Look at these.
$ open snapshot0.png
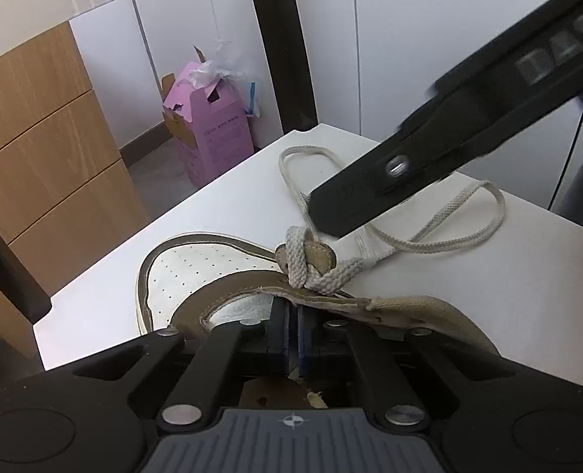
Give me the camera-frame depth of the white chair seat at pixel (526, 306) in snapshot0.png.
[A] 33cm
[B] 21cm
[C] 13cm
[B] 21cm
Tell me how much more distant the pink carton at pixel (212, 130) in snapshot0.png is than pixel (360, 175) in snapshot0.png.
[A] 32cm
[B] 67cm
[B] 67cm
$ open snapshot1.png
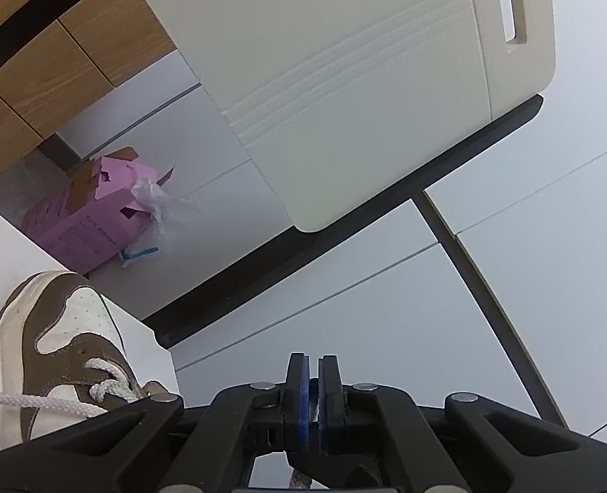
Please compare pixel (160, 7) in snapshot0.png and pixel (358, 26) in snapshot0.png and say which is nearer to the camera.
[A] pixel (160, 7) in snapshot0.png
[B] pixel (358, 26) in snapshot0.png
[B] pixel (358, 26) in snapshot0.png
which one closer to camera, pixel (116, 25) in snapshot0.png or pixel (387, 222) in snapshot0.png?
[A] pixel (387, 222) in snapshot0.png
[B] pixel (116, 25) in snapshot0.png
[A] pixel (387, 222) in snapshot0.png
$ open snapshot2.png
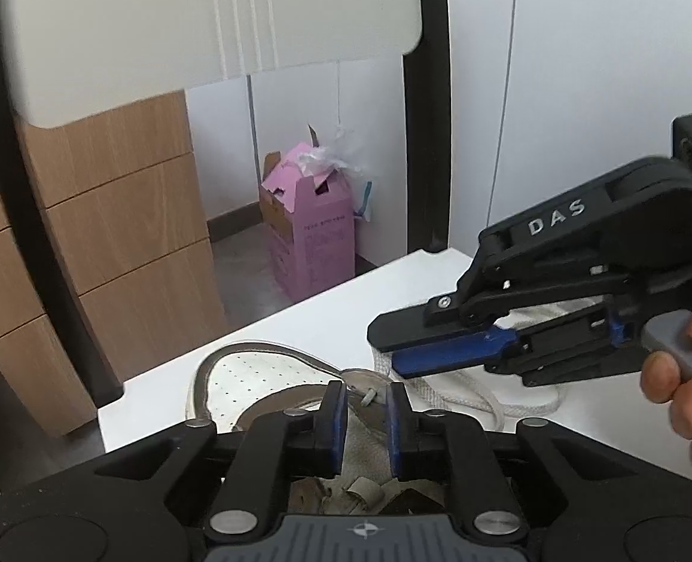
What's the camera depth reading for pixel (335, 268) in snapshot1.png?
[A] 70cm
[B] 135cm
[A] 70cm
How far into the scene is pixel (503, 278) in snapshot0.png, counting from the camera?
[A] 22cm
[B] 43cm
[A] 22cm
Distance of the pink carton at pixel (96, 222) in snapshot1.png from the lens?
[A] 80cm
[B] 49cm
[A] 80cm
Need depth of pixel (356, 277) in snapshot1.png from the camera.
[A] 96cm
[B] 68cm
[B] 68cm
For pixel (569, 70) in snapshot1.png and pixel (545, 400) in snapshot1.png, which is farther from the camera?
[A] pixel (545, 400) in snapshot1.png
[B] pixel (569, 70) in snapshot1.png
[B] pixel (569, 70) in snapshot1.png
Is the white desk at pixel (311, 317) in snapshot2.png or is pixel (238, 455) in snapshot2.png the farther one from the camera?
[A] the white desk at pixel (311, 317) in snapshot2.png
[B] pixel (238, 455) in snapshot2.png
[A] the white desk at pixel (311, 317) in snapshot2.png
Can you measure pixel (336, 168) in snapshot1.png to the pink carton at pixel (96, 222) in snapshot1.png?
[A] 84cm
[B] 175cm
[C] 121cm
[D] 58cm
[D] 58cm
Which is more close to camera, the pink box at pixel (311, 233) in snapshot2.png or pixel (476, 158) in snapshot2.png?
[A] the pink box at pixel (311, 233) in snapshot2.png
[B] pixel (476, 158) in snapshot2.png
[B] pixel (476, 158) in snapshot2.png
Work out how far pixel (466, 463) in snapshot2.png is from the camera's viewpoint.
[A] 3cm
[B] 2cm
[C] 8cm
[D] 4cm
[C] 8cm
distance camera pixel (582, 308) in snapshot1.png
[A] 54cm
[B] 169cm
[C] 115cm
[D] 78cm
[A] 54cm
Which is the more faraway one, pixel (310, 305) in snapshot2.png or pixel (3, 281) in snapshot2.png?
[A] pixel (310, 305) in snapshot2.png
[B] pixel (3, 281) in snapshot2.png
[B] pixel (3, 281) in snapshot2.png
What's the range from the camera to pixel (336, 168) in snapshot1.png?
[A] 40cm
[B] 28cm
[A] 40cm
